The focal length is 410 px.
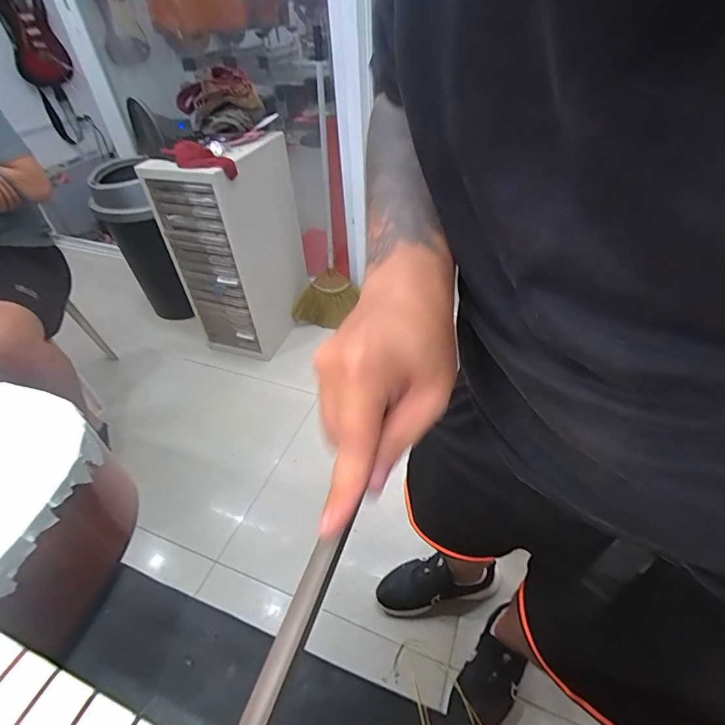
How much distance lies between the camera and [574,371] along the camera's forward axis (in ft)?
0.672

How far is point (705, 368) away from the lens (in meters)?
0.157

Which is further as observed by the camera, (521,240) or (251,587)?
(251,587)

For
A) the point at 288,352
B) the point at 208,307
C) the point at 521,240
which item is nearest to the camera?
the point at 521,240

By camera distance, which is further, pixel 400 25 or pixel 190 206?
pixel 190 206

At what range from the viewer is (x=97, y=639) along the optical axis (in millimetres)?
282

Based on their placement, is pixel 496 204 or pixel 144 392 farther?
pixel 144 392

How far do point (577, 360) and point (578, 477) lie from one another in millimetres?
89

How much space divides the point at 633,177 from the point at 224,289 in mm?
1422

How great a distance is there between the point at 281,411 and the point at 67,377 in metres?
0.694

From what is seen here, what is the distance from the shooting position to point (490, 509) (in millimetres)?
473

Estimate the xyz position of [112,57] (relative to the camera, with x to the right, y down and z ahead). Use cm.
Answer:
(-128.6, -157.1, 213.2)

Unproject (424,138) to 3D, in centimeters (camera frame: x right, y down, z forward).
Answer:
(3.6, -13.3, 24.5)

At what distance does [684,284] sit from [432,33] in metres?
0.176

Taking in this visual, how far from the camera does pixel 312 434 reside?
131.5 centimetres

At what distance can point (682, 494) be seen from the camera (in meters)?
0.201

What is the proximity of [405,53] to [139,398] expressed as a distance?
5.418ft

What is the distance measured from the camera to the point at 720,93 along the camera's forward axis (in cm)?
12.0

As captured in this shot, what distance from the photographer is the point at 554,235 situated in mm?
188

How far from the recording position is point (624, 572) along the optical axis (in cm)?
29.0

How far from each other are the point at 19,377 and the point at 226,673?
105.5 cm

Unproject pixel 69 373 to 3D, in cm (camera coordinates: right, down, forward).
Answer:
(-77.6, 2.9, 109.8)

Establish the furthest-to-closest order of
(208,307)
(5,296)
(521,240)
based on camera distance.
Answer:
1. (208,307)
2. (5,296)
3. (521,240)
